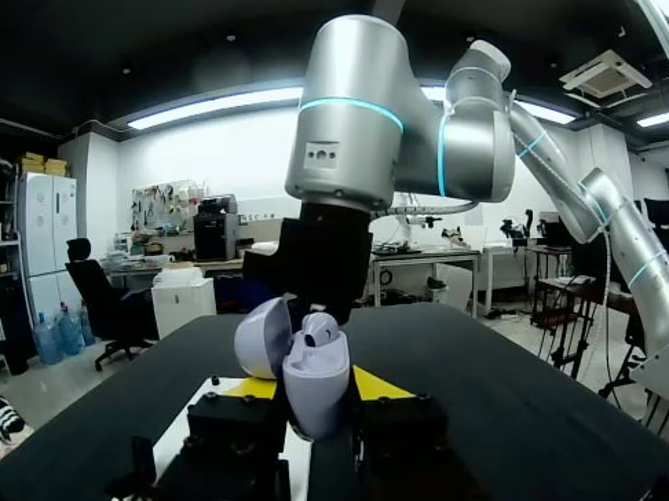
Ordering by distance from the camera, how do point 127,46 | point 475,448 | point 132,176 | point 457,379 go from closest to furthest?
point 475,448 < point 457,379 < point 127,46 < point 132,176

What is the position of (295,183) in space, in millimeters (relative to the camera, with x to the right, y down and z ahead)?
(-31, -53, 226)

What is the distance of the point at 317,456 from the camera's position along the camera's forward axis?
0.225 m

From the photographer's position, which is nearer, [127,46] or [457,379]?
[457,379]

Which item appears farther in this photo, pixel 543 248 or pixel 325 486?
pixel 543 248

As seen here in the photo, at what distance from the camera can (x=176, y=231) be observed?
3.034 m

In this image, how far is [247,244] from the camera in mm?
2880

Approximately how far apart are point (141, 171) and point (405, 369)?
3.976 metres

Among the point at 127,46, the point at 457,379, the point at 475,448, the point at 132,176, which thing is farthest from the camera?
the point at 132,176

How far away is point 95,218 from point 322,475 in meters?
3.864

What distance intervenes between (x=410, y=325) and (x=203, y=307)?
1928 mm

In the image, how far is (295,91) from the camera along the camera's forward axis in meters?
2.656

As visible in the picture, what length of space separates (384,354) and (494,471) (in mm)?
298

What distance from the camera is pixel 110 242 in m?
2.939

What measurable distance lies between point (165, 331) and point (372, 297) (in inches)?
74.54

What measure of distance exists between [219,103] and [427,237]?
262.1 centimetres

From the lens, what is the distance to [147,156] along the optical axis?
310.9cm

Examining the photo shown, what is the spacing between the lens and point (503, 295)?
126.20 inches

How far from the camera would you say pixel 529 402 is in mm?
255

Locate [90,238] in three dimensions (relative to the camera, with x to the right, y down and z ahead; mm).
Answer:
(-2884, -169, 2544)

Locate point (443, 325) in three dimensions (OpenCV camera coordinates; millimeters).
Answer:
(234, 157, 573)

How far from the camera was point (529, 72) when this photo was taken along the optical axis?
2657 millimetres
